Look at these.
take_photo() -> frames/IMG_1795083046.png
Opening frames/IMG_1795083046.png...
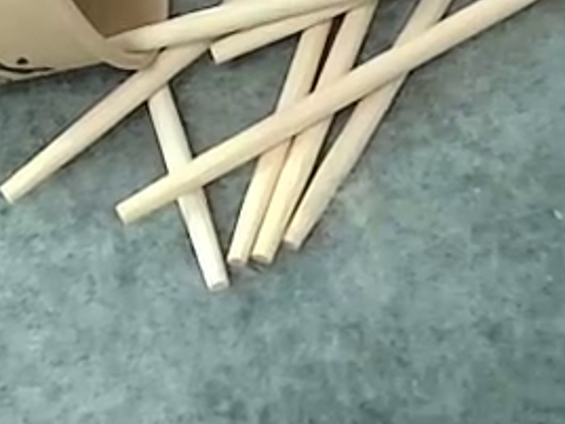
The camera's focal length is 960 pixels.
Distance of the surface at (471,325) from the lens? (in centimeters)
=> 15
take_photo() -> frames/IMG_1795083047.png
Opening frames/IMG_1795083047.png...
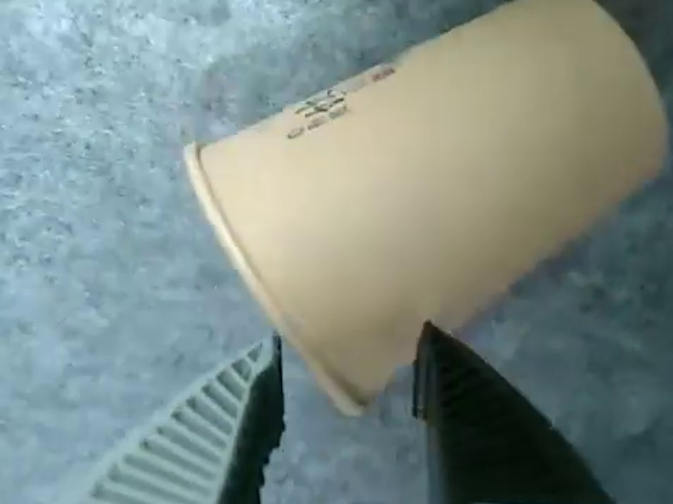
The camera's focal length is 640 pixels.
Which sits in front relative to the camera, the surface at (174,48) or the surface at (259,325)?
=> surface at (174,48)
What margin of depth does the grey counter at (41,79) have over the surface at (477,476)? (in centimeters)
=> 10
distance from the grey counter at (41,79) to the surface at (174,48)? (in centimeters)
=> 4
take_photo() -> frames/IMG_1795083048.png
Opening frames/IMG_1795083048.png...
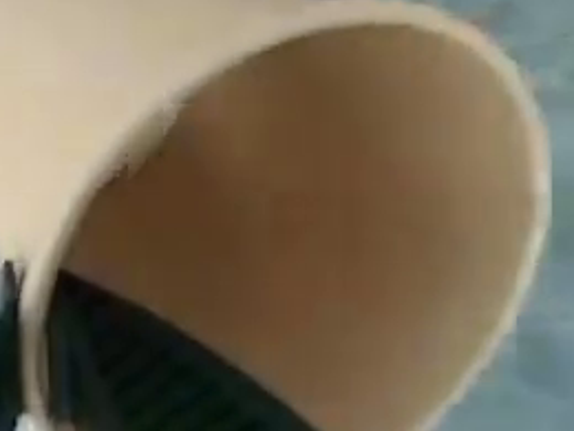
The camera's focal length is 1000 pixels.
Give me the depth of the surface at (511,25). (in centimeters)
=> 23
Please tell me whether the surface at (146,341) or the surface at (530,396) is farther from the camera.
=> surface at (530,396)
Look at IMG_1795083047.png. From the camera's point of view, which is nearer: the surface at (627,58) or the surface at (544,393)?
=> surface at (627,58)
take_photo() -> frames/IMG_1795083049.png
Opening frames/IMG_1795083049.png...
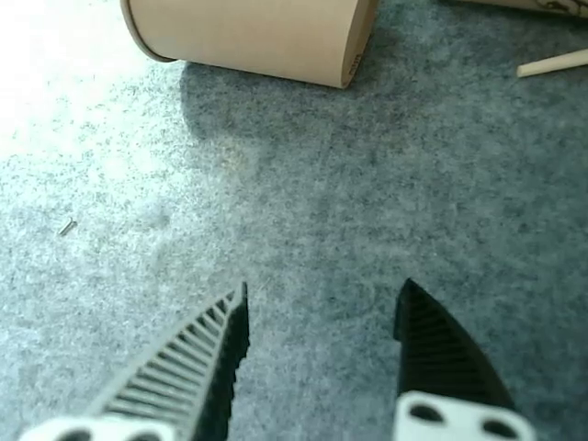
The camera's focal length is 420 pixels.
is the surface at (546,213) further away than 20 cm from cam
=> No
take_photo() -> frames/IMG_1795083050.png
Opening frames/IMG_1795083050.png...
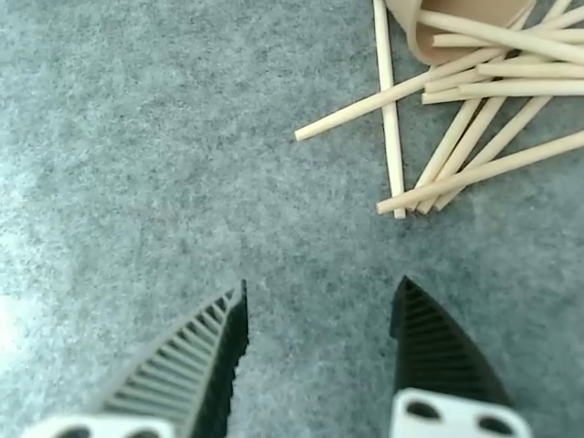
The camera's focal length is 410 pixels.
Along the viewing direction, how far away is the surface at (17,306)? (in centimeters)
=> 15
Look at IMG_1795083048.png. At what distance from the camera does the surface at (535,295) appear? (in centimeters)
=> 26
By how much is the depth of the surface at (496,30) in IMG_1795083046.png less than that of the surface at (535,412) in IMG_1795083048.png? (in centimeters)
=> 9
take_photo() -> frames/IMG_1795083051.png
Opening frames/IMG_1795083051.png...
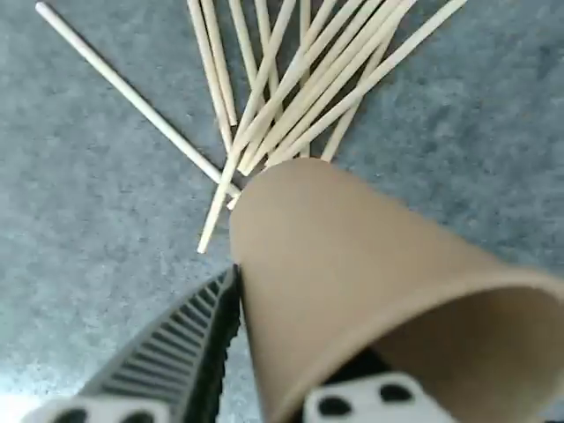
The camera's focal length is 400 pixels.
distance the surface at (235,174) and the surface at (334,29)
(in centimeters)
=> 9
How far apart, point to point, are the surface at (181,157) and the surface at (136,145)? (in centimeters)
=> 3
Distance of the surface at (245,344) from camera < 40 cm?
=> Yes
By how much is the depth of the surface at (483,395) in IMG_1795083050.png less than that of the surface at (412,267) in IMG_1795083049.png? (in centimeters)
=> 7
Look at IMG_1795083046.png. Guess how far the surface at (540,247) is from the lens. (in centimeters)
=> 16
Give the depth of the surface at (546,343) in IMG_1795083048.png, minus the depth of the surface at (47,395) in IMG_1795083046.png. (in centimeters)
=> 10
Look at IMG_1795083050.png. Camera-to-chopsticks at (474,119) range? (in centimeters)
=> 15
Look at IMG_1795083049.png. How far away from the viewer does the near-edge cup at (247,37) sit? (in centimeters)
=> 15
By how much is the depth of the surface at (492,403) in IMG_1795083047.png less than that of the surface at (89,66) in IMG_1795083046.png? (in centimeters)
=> 8
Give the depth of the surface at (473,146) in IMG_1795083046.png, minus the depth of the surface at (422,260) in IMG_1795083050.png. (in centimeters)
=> 3
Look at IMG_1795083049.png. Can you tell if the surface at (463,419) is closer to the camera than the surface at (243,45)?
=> Yes
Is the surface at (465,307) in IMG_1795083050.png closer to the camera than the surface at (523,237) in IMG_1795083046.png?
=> Yes
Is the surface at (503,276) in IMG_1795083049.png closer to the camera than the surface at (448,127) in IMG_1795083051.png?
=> Yes
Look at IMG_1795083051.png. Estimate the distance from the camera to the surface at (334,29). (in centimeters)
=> 18
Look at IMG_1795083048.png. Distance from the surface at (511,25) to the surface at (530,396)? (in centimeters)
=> 9
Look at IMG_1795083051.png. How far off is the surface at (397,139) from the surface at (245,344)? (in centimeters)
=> 16
